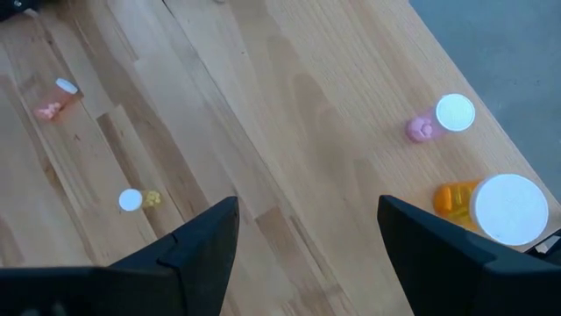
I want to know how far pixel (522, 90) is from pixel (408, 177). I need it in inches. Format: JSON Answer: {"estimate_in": 54.5}
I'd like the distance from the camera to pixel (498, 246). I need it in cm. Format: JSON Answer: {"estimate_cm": 6.7}
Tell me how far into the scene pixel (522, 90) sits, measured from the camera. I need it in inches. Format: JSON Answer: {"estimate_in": 48.5}
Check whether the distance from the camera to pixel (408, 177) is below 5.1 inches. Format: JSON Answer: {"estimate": false}
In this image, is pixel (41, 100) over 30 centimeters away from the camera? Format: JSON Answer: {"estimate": true}
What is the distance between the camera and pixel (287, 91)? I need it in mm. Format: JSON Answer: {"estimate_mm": 262}
